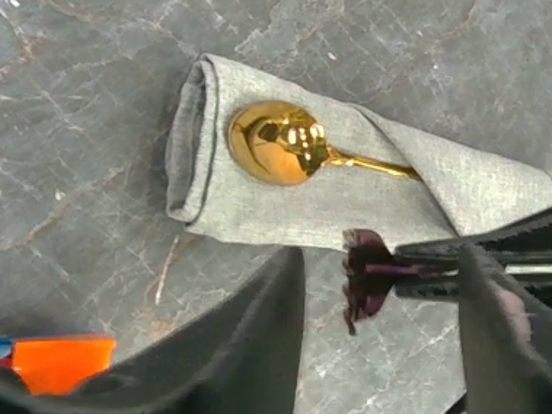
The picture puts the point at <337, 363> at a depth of 353 millimeters.
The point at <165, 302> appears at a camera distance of 319 millimeters.
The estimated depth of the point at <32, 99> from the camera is 304 millimeters.
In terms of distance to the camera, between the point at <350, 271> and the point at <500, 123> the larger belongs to the point at <500, 123>.
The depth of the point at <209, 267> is 329 millimeters.
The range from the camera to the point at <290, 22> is 364 millimeters.
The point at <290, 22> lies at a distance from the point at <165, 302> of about 170 millimeters.
